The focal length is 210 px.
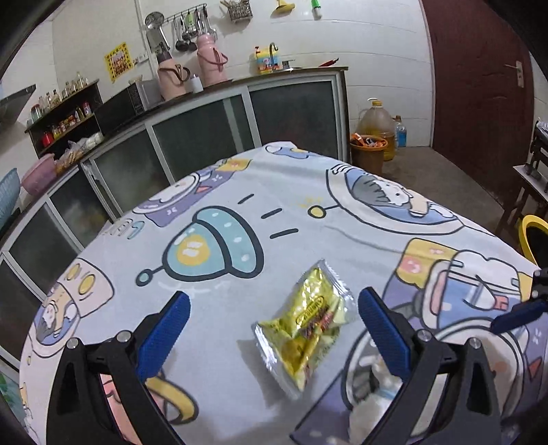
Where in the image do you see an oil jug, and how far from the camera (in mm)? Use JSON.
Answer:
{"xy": [376, 126], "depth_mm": 1332}

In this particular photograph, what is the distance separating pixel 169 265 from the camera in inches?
9.76

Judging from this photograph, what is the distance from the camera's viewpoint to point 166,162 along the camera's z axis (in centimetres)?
108.6

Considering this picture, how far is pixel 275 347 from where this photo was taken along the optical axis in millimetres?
129

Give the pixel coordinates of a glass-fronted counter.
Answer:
(205, 134)

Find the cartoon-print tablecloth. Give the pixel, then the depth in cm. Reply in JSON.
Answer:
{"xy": [260, 191], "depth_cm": 33.6}

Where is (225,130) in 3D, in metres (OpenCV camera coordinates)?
(-0.260, -0.545, 1.011)

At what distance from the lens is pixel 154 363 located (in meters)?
0.064

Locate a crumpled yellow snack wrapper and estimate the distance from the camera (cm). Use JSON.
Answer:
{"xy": [304, 325], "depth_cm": 13.2}

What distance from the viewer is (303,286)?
15.0 centimetres

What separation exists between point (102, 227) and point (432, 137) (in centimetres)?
308.2

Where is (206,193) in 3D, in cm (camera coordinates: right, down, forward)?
(-12.4, -7.3, 36.6)

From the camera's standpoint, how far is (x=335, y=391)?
120 millimetres

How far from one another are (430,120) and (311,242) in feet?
7.207

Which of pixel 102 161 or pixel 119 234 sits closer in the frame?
pixel 119 234

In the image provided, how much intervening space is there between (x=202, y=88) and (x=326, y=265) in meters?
1.375

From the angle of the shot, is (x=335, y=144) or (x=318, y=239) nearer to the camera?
(x=318, y=239)

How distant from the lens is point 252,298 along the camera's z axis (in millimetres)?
197

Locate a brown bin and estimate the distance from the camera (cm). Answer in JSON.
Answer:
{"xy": [366, 150], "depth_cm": 110.2}

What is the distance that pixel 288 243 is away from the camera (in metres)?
0.243

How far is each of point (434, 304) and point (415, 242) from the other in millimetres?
79

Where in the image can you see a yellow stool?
(534,236)

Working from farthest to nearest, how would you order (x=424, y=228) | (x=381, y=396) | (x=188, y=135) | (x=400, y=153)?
1. (x=400, y=153)
2. (x=188, y=135)
3. (x=424, y=228)
4. (x=381, y=396)
